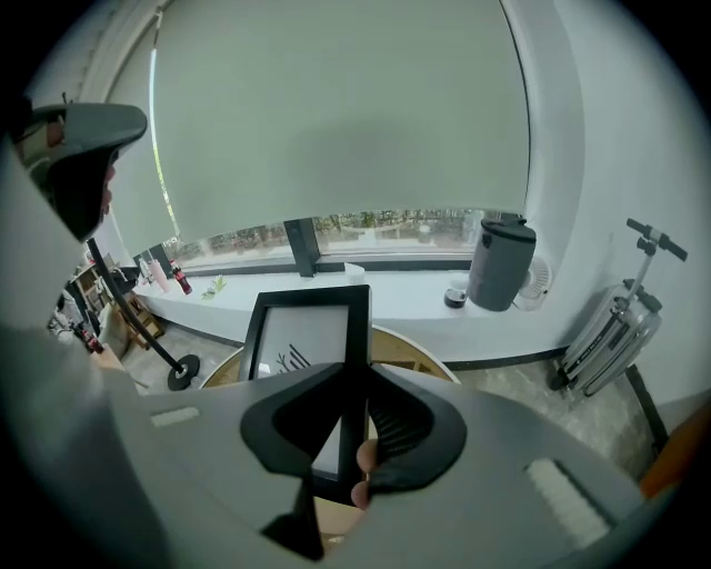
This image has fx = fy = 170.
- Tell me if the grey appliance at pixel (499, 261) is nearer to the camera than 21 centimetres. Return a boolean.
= False
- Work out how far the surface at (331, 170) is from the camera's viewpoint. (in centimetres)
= 48.4
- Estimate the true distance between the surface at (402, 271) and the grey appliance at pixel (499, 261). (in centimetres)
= 41.2
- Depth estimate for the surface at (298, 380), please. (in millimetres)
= 77
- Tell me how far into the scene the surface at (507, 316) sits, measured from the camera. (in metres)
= 0.457
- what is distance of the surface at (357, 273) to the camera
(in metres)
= 0.583
